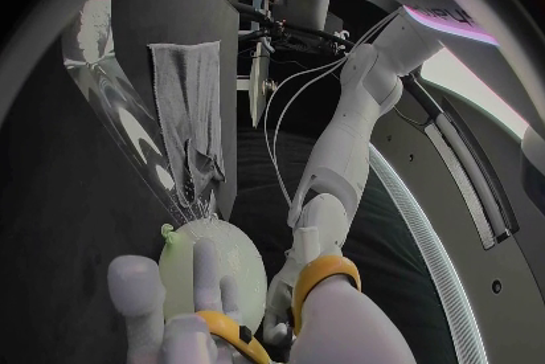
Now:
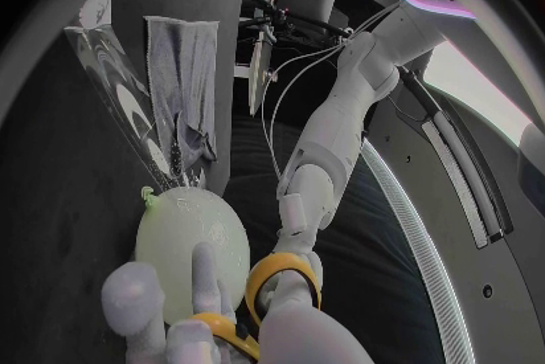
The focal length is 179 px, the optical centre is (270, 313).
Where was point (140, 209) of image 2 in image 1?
[159, 243]
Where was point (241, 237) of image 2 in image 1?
[257, 263]
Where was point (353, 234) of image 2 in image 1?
[361, 239]
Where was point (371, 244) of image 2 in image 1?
[378, 247]
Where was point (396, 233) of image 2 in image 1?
[403, 234]
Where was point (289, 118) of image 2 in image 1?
[289, 126]
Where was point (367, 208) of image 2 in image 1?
[372, 211]
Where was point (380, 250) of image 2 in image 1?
[388, 253]
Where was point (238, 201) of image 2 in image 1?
[246, 215]
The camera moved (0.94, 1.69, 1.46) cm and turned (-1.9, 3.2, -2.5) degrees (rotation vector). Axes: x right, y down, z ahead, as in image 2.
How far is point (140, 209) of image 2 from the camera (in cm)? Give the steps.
Same point in image 1: (159, 243)
Lens distortion: too large to triangulate
Depth ≈ 19.5 cm
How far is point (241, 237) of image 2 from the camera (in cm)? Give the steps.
Same point in image 1: (257, 263)
Lens distortion: too large to triangulate
Depth ≈ 21.8 cm
